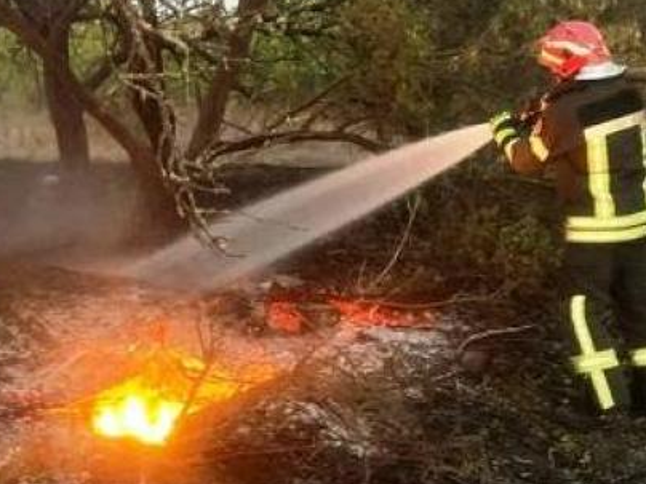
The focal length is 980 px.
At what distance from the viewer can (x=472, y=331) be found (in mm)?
6069

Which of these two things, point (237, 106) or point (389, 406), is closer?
point (389, 406)

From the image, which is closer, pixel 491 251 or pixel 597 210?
pixel 597 210

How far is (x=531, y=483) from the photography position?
431 cm

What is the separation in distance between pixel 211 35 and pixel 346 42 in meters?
1.40

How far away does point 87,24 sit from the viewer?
972 centimetres

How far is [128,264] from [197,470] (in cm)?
348

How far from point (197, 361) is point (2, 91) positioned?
32.7ft

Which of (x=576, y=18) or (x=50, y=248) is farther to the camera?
(x=50, y=248)

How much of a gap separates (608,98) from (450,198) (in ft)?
5.54

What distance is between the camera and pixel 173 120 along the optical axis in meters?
4.14

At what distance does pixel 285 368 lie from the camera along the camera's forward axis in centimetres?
531

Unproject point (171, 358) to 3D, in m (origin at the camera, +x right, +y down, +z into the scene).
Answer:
(-0.75, 0.58, 4.85)

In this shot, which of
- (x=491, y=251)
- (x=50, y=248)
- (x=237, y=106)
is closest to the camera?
(x=491, y=251)

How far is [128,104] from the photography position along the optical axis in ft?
30.4

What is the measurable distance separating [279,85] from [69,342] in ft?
9.42

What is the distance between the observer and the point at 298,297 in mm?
6371

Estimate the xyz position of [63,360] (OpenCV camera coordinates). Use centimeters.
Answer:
(-141, 64, 524)

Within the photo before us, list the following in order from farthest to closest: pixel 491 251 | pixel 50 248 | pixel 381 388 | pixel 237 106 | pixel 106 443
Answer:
pixel 237 106 > pixel 50 248 > pixel 491 251 > pixel 381 388 > pixel 106 443

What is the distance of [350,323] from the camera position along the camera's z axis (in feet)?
19.8

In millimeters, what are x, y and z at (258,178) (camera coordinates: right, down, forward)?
(-658, -650, 9893)

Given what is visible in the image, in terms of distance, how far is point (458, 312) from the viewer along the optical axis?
638 cm

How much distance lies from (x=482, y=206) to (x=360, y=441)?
221 centimetres
